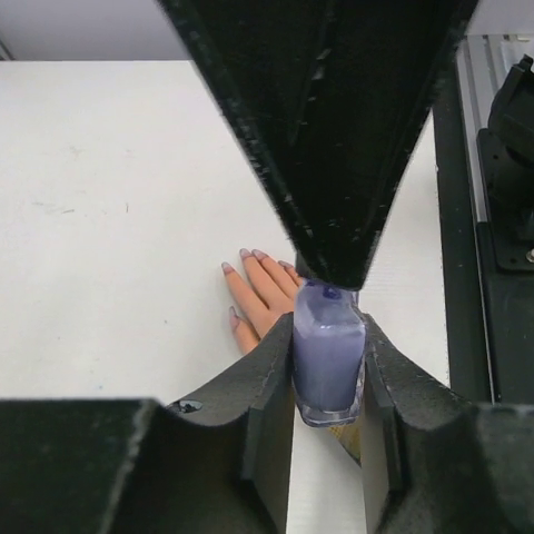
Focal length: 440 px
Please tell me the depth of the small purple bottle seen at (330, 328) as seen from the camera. Around 103 mm
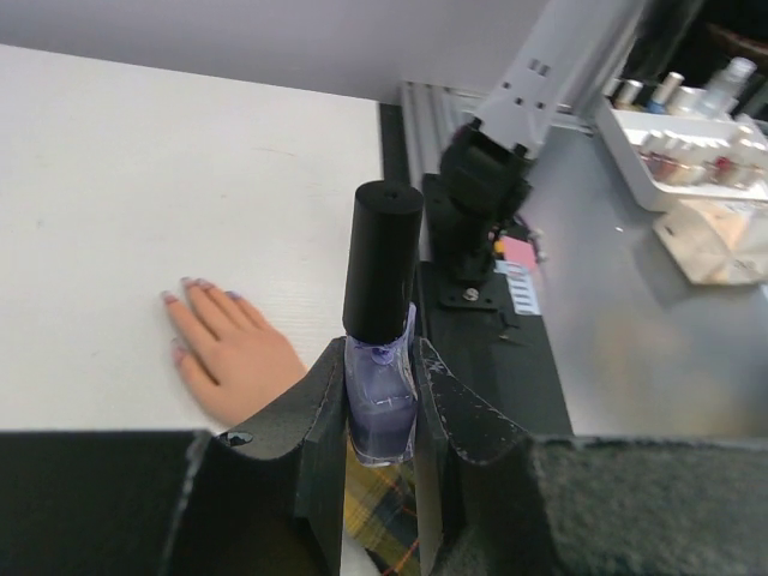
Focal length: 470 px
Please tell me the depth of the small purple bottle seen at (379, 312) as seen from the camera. Around 109 mm
